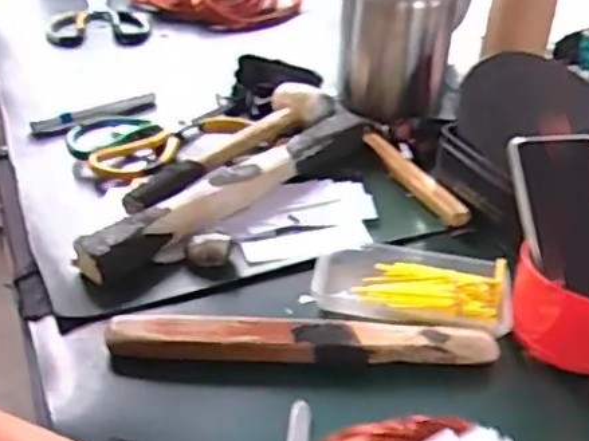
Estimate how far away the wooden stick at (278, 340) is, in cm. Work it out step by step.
Endpoints: (105, 335), (499, 347)
Real span ~ 28.7 cm
Span in pixels = sqrt((499 - 105)**2 + (347 - 335)**2) = 394 px
Focal length ~ 780 px
Distance = focal length * real span / span in pixels = 780 * 28.7 / 394 = 56.8 cm
